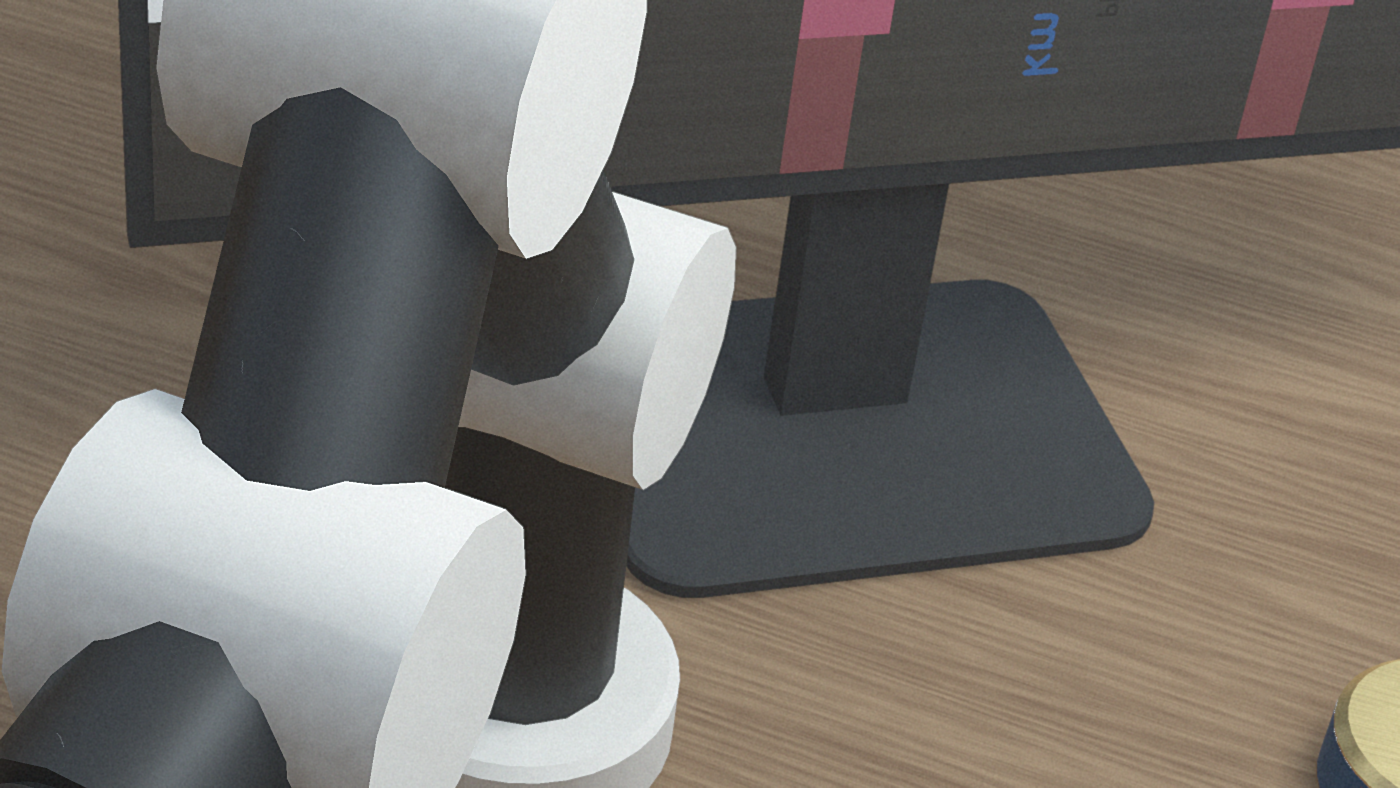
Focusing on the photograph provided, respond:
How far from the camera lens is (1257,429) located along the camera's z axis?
1.16 metres

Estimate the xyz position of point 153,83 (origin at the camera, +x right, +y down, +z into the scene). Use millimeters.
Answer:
(-185, -105, 931)

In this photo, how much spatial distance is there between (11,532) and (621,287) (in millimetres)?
336

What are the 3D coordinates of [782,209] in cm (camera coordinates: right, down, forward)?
(3.8, -8.4, 125.3)

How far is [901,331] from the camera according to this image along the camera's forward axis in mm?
1110

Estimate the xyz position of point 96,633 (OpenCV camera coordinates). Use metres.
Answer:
(-0.135, 0.053, 0.614)

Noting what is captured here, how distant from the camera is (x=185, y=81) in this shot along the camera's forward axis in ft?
2.17

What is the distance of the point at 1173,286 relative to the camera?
1.24 meters

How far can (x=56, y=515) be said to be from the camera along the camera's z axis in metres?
0.62

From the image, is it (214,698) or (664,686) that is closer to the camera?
(214,698)

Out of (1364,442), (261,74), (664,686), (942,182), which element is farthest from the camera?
(1364,442)

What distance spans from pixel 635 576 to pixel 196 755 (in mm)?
462

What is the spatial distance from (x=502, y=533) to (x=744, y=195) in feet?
1.34

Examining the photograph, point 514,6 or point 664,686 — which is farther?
point 664,686

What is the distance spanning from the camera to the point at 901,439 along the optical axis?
3.668 feet

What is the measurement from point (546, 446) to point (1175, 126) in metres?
0.34

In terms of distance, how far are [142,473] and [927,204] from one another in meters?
0.51

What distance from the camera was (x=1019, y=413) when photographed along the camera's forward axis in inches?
44.83

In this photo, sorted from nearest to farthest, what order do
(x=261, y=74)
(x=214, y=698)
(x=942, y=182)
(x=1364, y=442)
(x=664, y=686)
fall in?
1. (x=214, y=698)
2. (x=261, y=74)
3. (x=664, y=686)
4. (x=942, y=182)
5. (x=1364, y=442)

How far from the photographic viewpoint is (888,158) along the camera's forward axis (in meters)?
1.04

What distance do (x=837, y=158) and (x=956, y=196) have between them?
25.3 cm

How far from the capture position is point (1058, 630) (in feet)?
3.46
